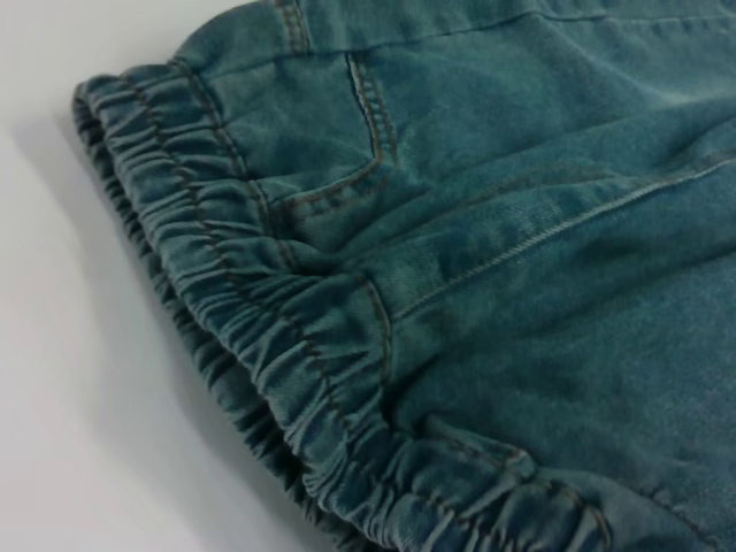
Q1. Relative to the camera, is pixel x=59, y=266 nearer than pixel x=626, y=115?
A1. Yes.

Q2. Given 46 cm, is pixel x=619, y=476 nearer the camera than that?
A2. Yes.

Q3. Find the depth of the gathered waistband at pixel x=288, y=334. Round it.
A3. 20 cm.

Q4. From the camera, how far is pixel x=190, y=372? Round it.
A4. 21 cm.

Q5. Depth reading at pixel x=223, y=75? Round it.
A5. 25 cm.

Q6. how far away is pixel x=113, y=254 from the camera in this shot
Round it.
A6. 22 cm.

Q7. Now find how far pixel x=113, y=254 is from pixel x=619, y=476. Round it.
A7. 17 cm.

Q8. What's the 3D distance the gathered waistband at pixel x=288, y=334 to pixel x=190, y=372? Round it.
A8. 3 cm.

